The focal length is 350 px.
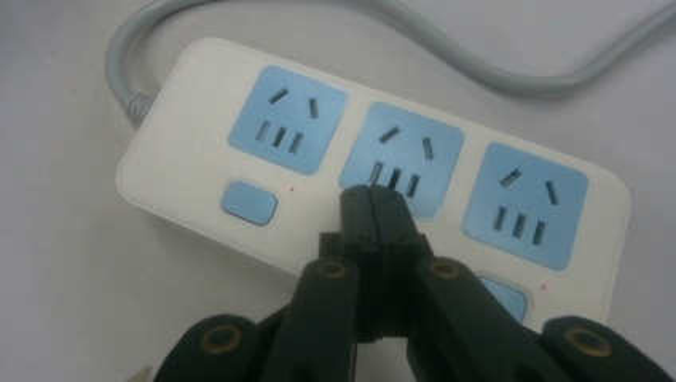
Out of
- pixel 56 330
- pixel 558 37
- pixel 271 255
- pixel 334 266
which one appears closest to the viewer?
pixel 334 266

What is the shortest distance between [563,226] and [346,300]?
85 mm

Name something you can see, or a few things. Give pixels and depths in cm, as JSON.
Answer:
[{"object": "blue button", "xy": [249, 201], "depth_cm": 11.6}]

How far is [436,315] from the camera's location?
0.061 meters

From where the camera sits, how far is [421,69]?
0.157 m

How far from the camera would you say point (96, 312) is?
137mm

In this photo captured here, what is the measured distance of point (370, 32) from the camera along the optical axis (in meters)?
0.163

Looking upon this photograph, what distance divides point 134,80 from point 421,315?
16.5 centimetres

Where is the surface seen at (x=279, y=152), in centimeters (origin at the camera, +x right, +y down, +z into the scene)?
(-2.0, -1.3, 11.9)

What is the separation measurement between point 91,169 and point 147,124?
5.1 centimetres

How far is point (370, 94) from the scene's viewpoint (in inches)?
4.85

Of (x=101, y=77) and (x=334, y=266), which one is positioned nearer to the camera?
(x=334, y=266)

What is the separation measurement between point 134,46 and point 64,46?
3.5 cm

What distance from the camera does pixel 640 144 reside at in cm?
14.5

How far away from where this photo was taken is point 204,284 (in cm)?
13.8

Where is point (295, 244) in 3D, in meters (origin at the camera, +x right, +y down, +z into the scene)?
(-0.013, 0.017, 0.112)

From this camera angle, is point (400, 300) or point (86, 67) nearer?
point (400, 300)

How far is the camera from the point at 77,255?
5.64 inches
